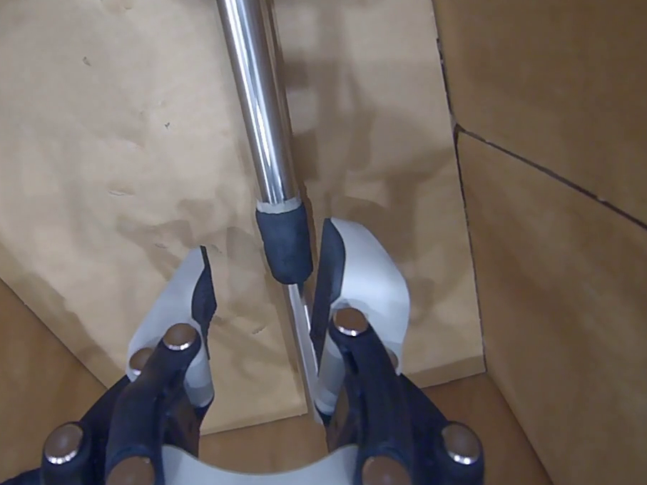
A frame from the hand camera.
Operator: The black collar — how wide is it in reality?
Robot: About 1.9 cm.
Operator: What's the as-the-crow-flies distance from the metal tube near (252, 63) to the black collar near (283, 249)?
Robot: About 6.9 cm.
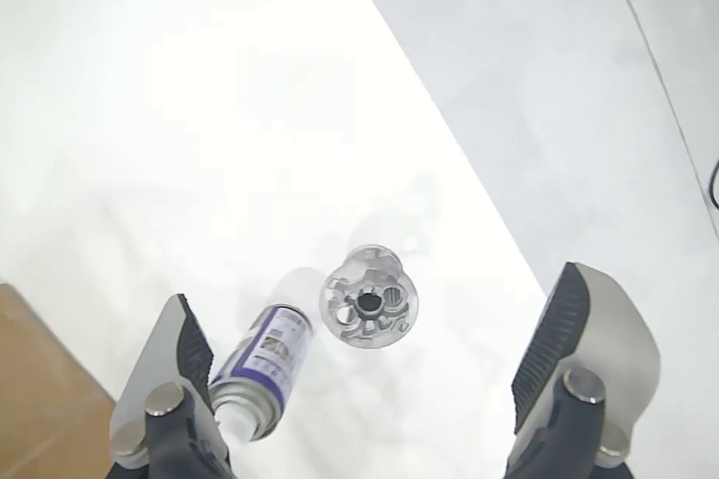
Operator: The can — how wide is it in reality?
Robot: About 3.9 cm.
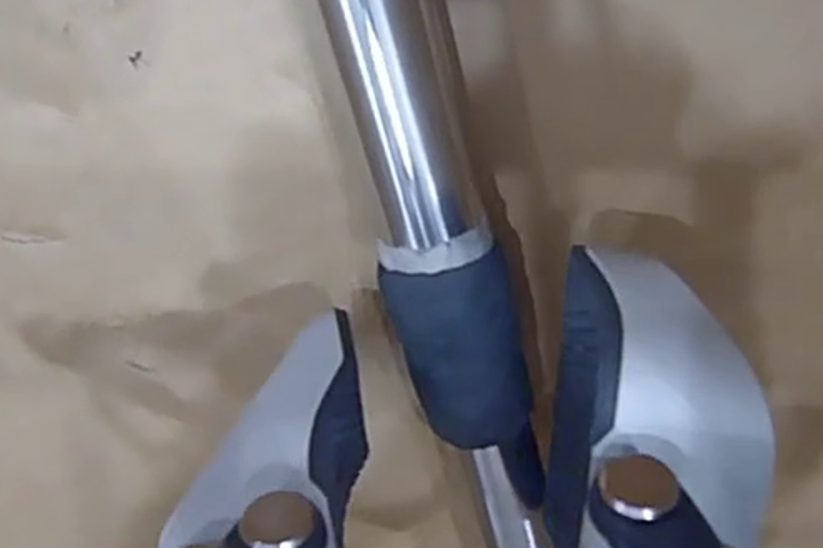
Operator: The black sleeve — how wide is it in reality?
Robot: About 1.8 cm.
